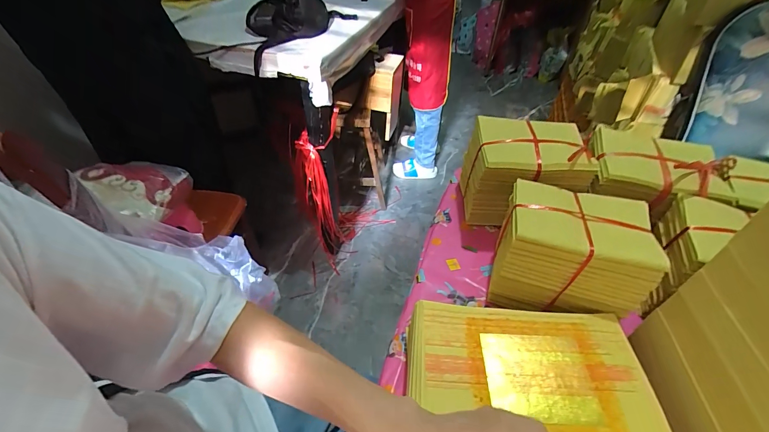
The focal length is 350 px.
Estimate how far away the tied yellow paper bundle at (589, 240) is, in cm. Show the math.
Endpoints: (493, 260), (669, 260)
Actual size ≈ 23.7 cm
Size in the image = 669 - 493 = 176 px
Depth = focal length × actual size / size in the image = 350 × 23.7 / 176 = 47.1 cm
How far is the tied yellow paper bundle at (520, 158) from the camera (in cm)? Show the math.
Endpoints: (461, 170), (597, 170)
Actual size ≈ 22.5 cm
Size in the image = 597 - 461 = 136 px
Depth = focal length × actual size / size in the image = 350 × 22.5 / 136 = 57.9 cm
